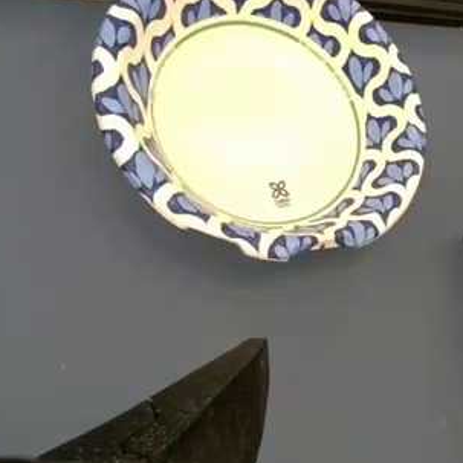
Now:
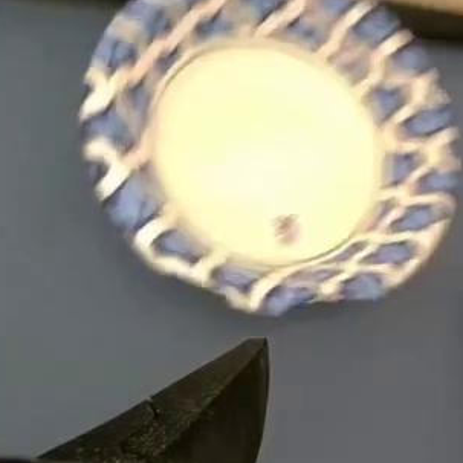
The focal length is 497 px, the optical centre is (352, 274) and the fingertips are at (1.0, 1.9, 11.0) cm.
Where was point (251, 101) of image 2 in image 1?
[240, 76]
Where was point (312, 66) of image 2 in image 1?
[295, 40]
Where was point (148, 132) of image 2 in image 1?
[151, 107]
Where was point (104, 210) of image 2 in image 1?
[123, 172]
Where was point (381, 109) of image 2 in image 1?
[357, 78]
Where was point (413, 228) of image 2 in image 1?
[394, 182]
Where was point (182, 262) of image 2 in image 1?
[195, 218]
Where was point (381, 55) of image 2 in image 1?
[351, 30]
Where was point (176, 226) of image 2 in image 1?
[185, 191]
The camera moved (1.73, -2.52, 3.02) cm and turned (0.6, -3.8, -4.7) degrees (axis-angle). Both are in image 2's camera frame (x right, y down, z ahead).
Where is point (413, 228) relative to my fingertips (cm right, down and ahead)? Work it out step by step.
In image 1: (394, 182)
Lens distortion: small
Without the rotation = (394, 182) rotated by (-0.6, 3.8, 4.7) degrees = (435, 192)
Disparity in y = 192 - 228 = -36 px
Pixels from centre = 192 - 274 = -82 px
Depth = (focal length × move down - pixels from centre × move ahead) / disparity = (497 × (-2.52) - (-82) × 3.02) / (-36) = (-1252.44 - (-247.64)) / (-36) = -1004.8 / (-36) = 27.9 cm
Right of the camera = (x - centre x) × depth / focal length = (413 - 352) × 27.9 / 497 = 3.4 cm
Down from the camera = (y - centre y) × depth / focal length = (228 - 274) × 27.9 / 497 = -2.6 cm
Offset = (right, down, depth) - fingertips = (3.4, -2.6, 27.9) - (1.0, 1.9, 11.0) = (2.4, -4.5, 16.9) cm
Between the fingers? no
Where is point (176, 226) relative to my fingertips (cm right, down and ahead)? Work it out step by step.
In image 1: (185, 191)
Lens distortion: small
Without the rotation = (185, 191) rotated by (-0.6, 3.8, 4.7) degrees = (228, 186)
Disparity in x = 228 - 176 = 52 px
Pixels from centre = 228 - 352 = -124 px
Depth = (focal length × move right - pixels from centre × move ahead) / disparity = (497 × 1.73 - (-124) × 3.02) / 52 = (859.81 - (-374.48)) / 52 = 1234.29 / 52 = 23.7 cm
Right of the camera = (x - centre x) × depth / focal length = (176 - 352) × 23.7 / 497 = -8.4 cm
Down from the camera = (y - centre y) × depth / focal length = (226 - 274) × 23.7 / 497 = -2.3 cm
Offset = (right, down, depth) - fingertips = (-8.4, -2.3, 23.7) - (1.0, 1.9, 11.0) = (-9.4, -4.2, 12.7) cm
Between the fingers? no
